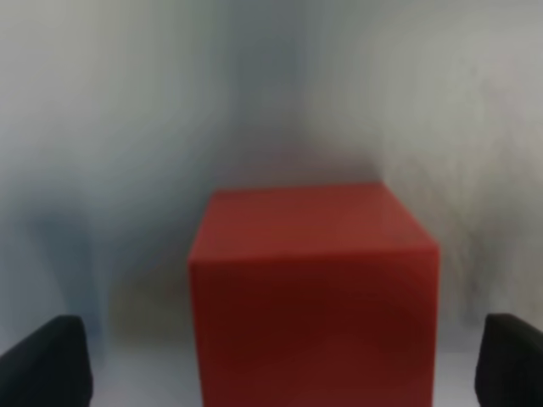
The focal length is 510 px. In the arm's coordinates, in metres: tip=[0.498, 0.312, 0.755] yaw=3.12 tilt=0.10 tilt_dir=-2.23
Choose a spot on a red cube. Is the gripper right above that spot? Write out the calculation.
Red cube: pixel (314, 279)
Spot straight below the gripper: (290, 332)
Error right in the image ≈ 0.002 m
Error up in the image ≈ 0.025 m
Image right, in the arm's axes = (cos(yaw), sin(yaw)) = (cos(3.12), sin(3.12)) = (-1.000, 0.022)
Image up, in the arm's axes = (-sin(yaw), cos(yaw)) = (-0.022, -1.000)
Move = error right × image right + error up × image up = 0.002 × (-1.000, 0.022) + 0.025 × (-0.022, -1.000) = (-0.003, -0.025) m
Target = tip + move = (0.498, 0.312) + (-0.003, -0.025) = (0.495, 0.287) m
Length of the move = √((-0.003)² + (-0.025)²) = 0.025 m
Lined up (within 0.02 m)? 0.025 ≥ 0.02, so no
